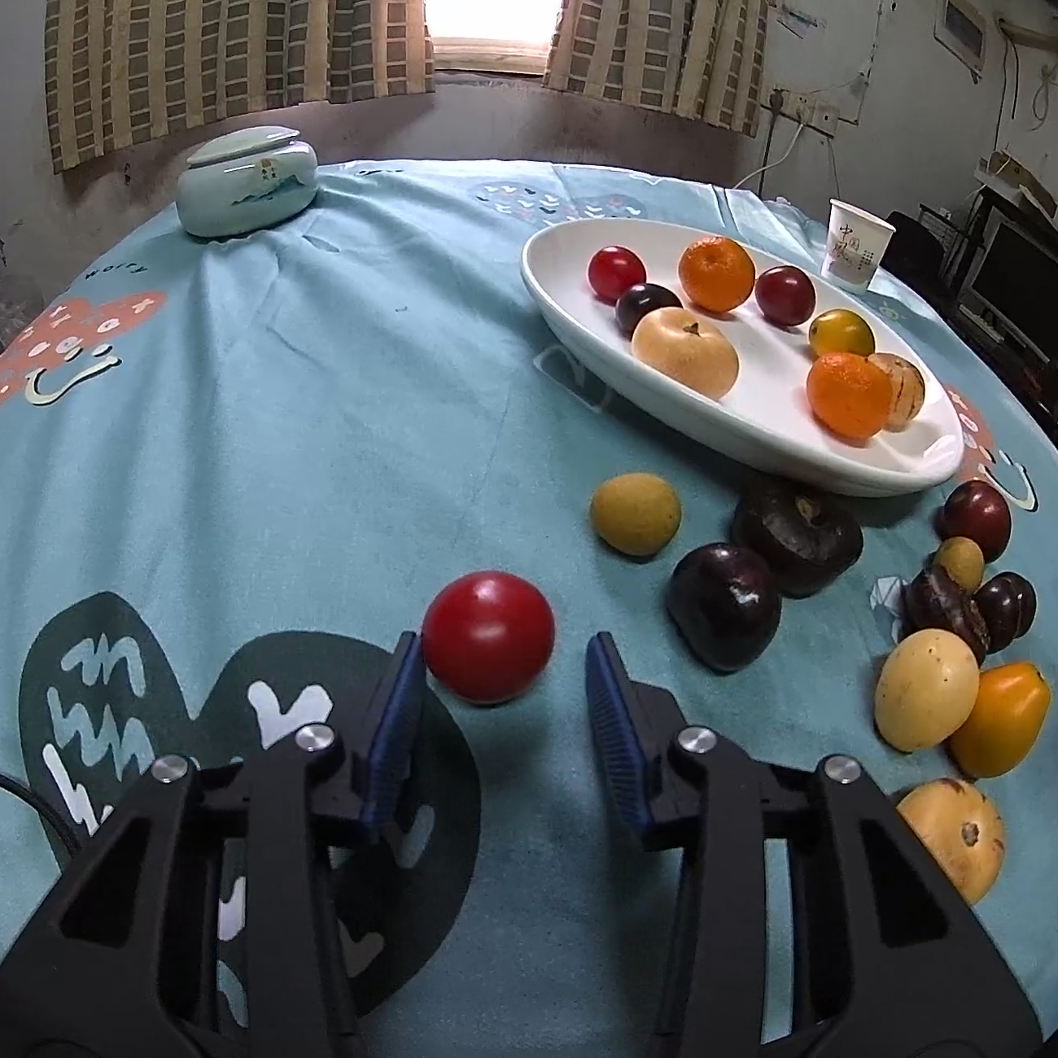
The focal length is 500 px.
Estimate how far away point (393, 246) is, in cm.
30.0
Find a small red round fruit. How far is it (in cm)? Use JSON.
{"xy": [488, 636], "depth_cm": 10.8}
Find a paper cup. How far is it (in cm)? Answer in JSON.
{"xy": [859, 245], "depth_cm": 33.5}
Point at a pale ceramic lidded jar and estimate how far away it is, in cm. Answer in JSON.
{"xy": [248, 184], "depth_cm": 30.4}
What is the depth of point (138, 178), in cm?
69.8
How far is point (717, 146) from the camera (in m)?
0.837
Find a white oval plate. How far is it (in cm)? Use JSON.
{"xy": [749, 456], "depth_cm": 15.7}
